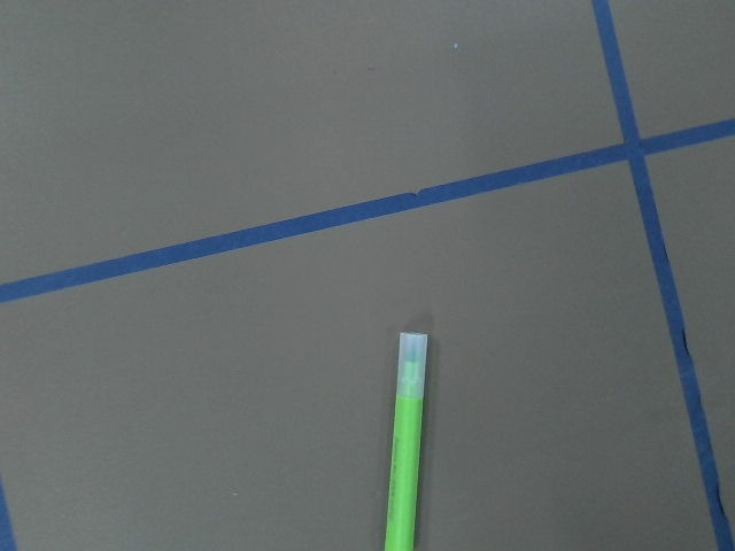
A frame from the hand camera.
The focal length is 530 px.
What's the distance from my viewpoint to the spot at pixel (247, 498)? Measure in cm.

Around 31.2 cm.

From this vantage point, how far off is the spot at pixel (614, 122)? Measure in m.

Around 0.323 m.

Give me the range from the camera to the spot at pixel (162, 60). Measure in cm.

Around 30.9 cm.

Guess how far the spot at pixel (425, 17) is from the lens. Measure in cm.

Around 31.8 cm.

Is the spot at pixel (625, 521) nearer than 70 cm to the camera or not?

Yes.

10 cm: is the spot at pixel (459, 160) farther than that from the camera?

Yes.

